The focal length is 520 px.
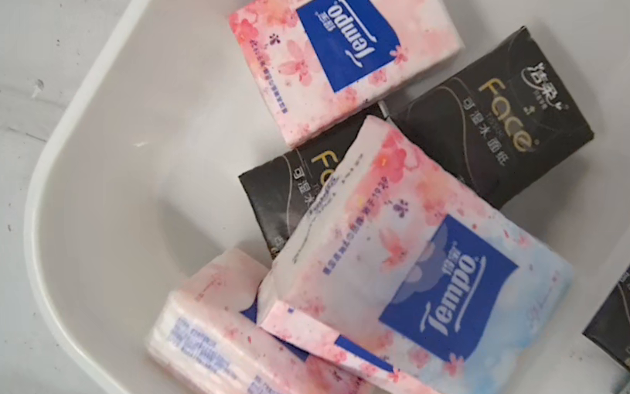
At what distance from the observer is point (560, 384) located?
0.211 meters

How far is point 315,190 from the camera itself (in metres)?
0.194

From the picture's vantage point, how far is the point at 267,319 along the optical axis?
17.7cm

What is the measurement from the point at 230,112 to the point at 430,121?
0.294 feet

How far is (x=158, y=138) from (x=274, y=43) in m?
0.063

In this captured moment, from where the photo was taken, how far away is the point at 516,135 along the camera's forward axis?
0.176m

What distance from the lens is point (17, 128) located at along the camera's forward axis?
0.248 metres

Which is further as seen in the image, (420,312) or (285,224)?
(285,224)

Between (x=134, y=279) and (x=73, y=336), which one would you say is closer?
(x=73, y=336)

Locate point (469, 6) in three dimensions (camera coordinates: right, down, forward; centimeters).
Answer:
(6.3, -7.2, 20.3)

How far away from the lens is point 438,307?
0.143m

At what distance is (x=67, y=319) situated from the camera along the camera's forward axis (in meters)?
0.180

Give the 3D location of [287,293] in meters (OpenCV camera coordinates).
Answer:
(-0.007, 0.023, 0.141)

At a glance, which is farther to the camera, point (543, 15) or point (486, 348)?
point (543, 15)

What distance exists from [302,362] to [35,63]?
0.176 metres

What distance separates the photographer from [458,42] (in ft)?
0.600

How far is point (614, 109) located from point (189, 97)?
17.2 cm
